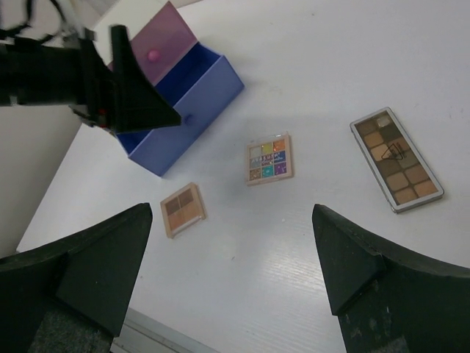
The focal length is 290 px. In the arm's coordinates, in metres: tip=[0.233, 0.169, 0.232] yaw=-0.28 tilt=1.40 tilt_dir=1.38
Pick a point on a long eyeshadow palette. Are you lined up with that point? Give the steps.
Long eyeshadow palette: at (407, 180)
Going straight down, the gripper lands at: (332, 277)
Gap right in the image ≈ 0.097 m
Gap up in the image ≈ 0.094 m
Image right, in the arm's axes = (cos(yaw), sin(yaw)) = (cos(-0.28), sin(-0.28)) = (0.961, -0.276)
Image up, in the arm's axes = (-sin(yaw), cos(yaw)) = (0.276, 0.961)
Move = gap right × image right + gap up × image up = 0.097 × (0.961, -0.276) + 0.094 × (0.276, 0.961) = (0.119, 0.064) m
New position = tip + move = (0.233, 0.169) + (0.119, 0.064) = (0.352, 0.233) m
Length of the move = √(0.119² + 0.064²) = 0.135 m
Lined up (within 0.02 m)? 0.135 ≥ 0.02, so no
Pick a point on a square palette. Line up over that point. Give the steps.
Square palette: at (181, 209)
Going straight down, the gripper lands at: (332, 277)
Gap right in the image ≈ -0.215 m
Gap up in the image ≈ 0.117 m
Image right, in the arm's axes = (cos(yaw), sin(yaw)) = (cos(-0.28), sin(-0.28)) = (0.961, -0.276)
Image up, in the arm's axes = (-sin(yaw), cos(yaw)) = (0.276, 0.961)
Move = gap right × image right + gap up × image up = -0.215 × (0.961, -0.276) + 0.117 × (0.276, 0.961) = (-0.174, 0.172) m
New position = tip + move = (0.233, 0.169) + (-0.174, 0.172) = (0.059, 0.341) m
Length of the move = √((-0.174)² + 0.172²) = 0.245 m
Lined up already (within 0.02 m)? 0.245 ≥ 0.02, so no
